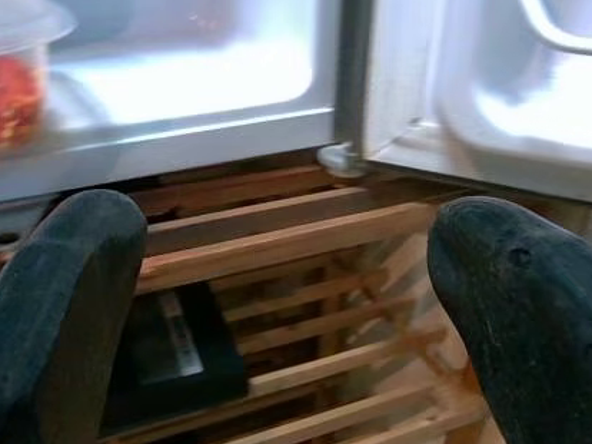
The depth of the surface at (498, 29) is 21.0 cm.
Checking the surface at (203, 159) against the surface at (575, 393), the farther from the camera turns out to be the surface at (203, 159).
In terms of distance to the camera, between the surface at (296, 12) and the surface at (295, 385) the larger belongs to the surface at (295, 385).
